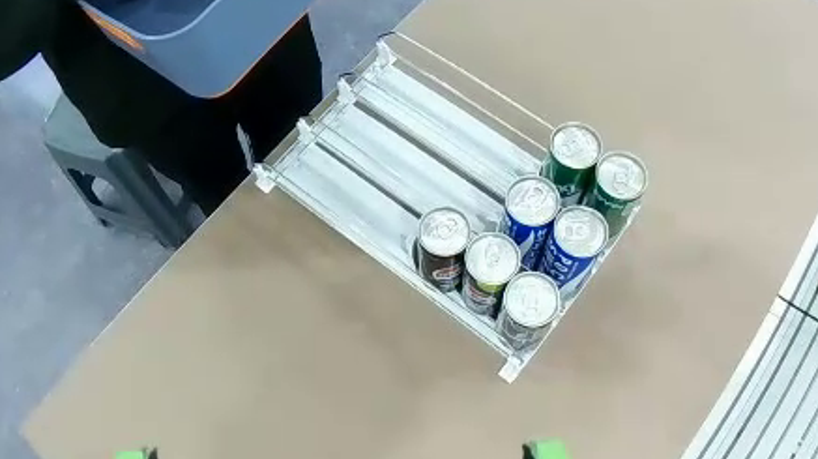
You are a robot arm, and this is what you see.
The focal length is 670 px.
Query: How far away does the black can at <442, 240> sit from the point where this was shot (cm)? Leave out the unit.
Result: 62.1
Query: Could you estimate how far the blue bin is from the camera (cm)? Leave out the unit.
Result: 48.9
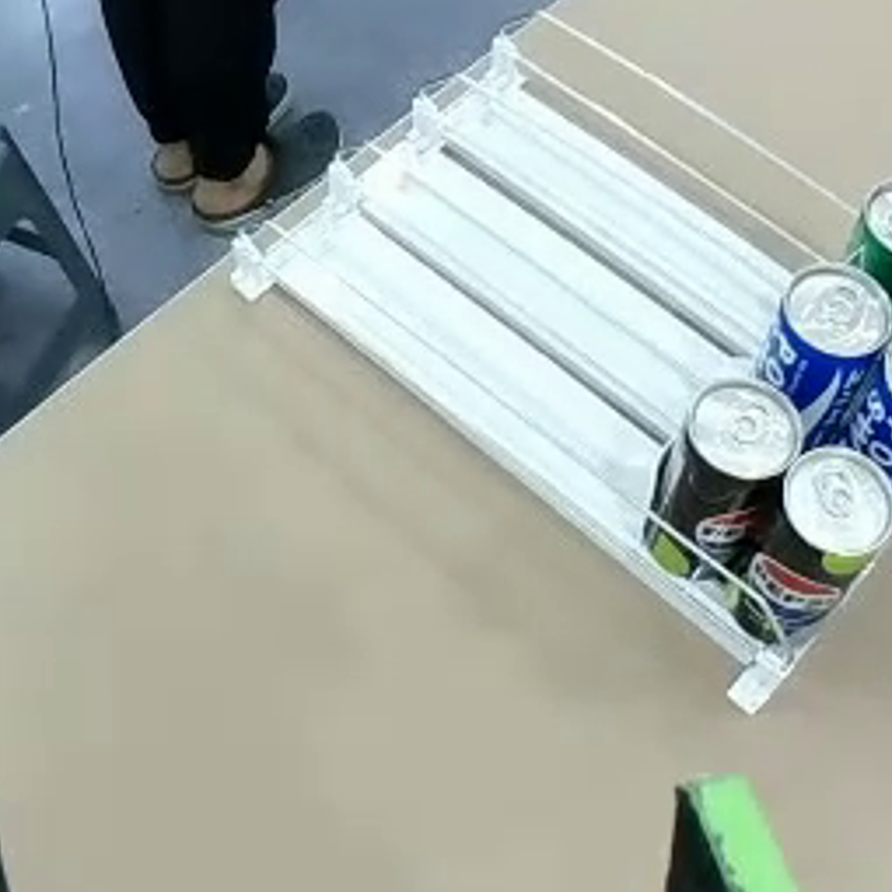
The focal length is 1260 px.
Query: How far away does the black can at <729, 459> sit from the point where this was shot (cm)? Leave out the unit.
Result: 52.3
Query: Could you estimate how far the blue-and-white can at <837, 320> is from the camera (cm)? Leave out the unit.
Result: 53.4
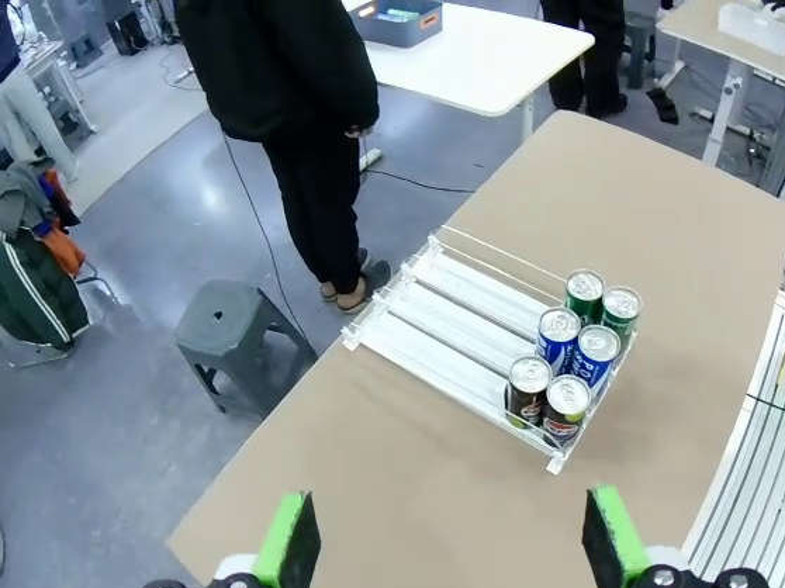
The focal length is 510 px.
Query: How far away does the grey stool at <227, 322> sit from the point where this was shot (cm)? Leave out the unit.
Result: 141.1
Query: Could you estimate how far the blue-and-white can at <557, 324> is from the camera (cm)? Leave out the unit.
Result: 60.8
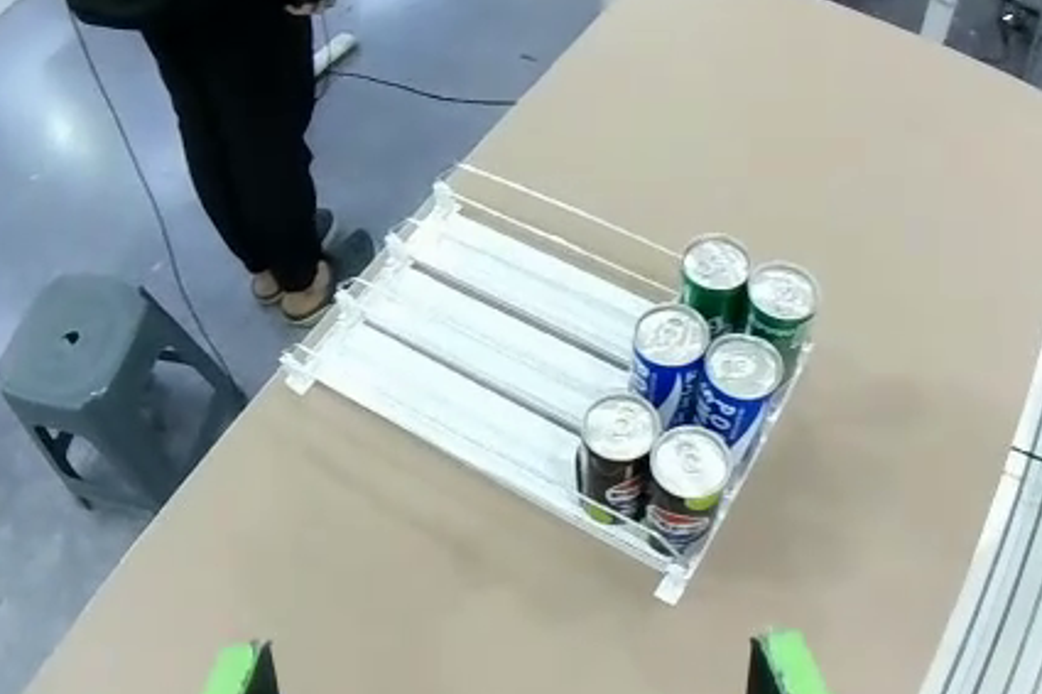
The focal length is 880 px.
Query: How far away does the blue-and-white can at <673, 334> sit from the point where this was shot (cm)? Leave out the unit.
Result: 58.7
Query: Could you estimate how far the black can at <619, 423> is from the camera (cm)? Leave out the unit.
Result: 57.7
